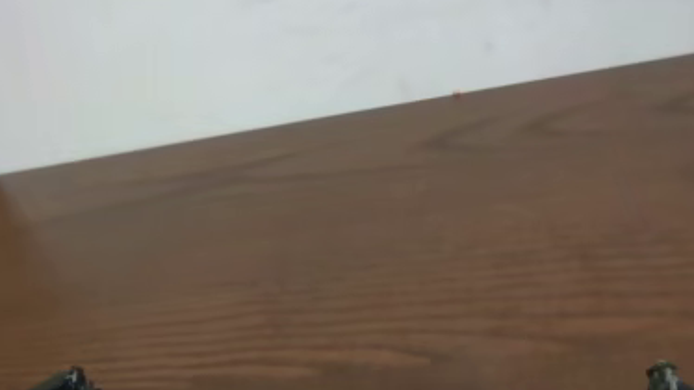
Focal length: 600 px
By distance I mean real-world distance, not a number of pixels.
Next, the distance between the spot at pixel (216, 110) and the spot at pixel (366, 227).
Just about 272 millimeters.
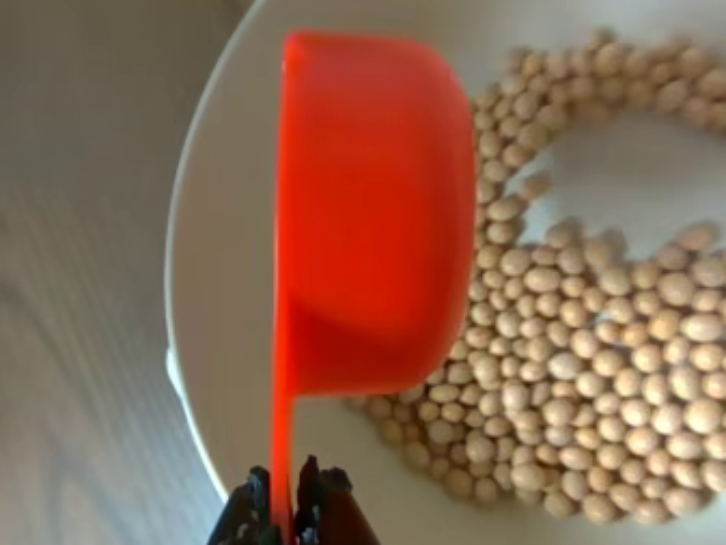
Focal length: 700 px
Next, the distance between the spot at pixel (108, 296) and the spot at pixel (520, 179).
Just about 217 millimeters.
